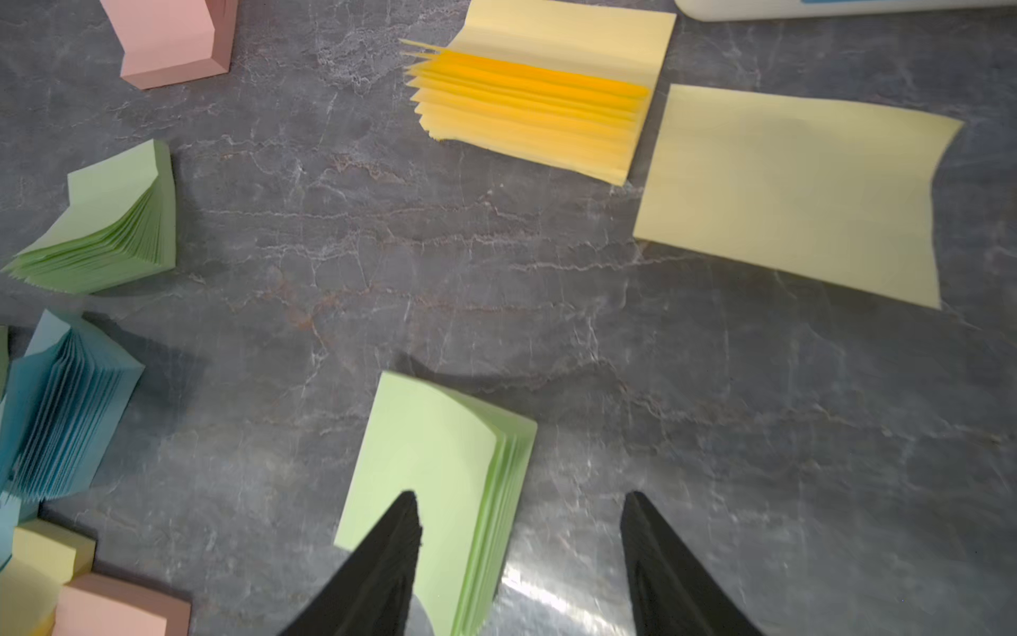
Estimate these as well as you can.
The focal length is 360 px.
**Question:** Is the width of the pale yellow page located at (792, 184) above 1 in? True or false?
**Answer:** true

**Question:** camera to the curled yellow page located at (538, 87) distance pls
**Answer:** 6.5 in

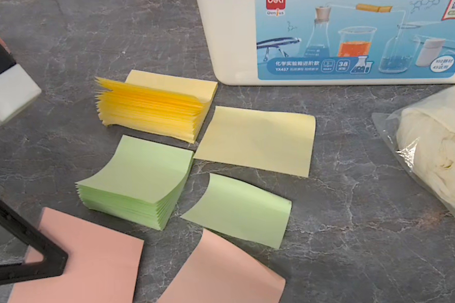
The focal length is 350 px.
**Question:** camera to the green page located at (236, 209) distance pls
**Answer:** 11.7 in

